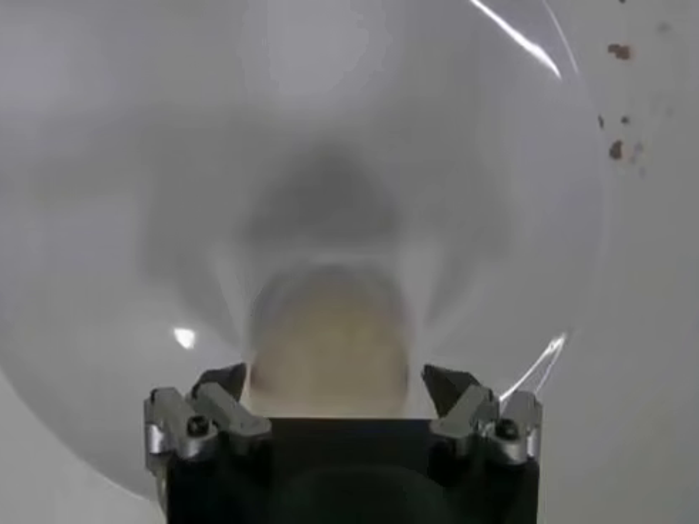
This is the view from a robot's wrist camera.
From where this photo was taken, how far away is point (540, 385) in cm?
27.4 cm

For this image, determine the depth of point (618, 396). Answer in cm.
28.8 cm

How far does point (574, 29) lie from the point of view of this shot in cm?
27.2 cm

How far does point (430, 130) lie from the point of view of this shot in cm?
25.3 cm

